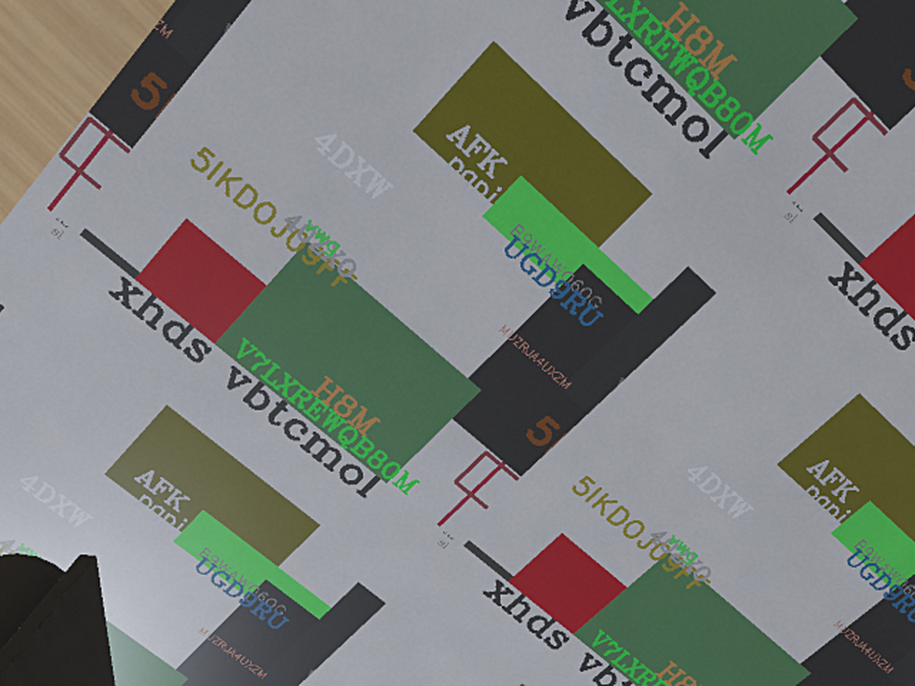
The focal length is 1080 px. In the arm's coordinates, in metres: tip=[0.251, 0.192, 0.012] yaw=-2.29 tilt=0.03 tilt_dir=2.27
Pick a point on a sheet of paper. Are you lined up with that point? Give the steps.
Sheet of paper: pixel (571, 343)
Where the gripper would land: (565, 297)
Error right in the image ≈ 0.002 m
Error up in the image ≈ -0.009 m
Image right, in the arm's axes = (cos(yaw), sin(yaw)) = (cos(-2.29), sin(-2.29)) = (-0.659, -0.752)
Image up, in the arm's axes = (-sin(yaw), cos(yaw)) = (0.752, -0.659)
Move = error right * image right + error up * image up = 0.002 * (-0.659, -0.752) + (-0.009) * (0.752, -0.659) = (-0.008, 0.004) m
New position = tip + move = (0.251, 0.192) + (-0.008, 0.004) = (0.243, 0.196) m
Distance to move = sqrt((-0.008)^2 + 0.004^2) = 0.009 m
Lined up (within 0.02 m)? 0.009 < 0.02, so yes
